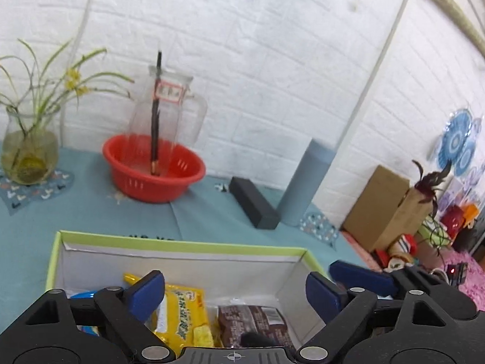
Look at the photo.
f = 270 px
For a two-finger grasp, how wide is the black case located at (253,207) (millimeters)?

55

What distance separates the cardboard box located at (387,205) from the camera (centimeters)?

76.2

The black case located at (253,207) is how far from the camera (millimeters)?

524

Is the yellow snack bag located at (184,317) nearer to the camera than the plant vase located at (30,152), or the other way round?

yellow snack bag

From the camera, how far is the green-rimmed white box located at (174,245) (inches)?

9.9

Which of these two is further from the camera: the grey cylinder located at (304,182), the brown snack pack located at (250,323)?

grey cylinder

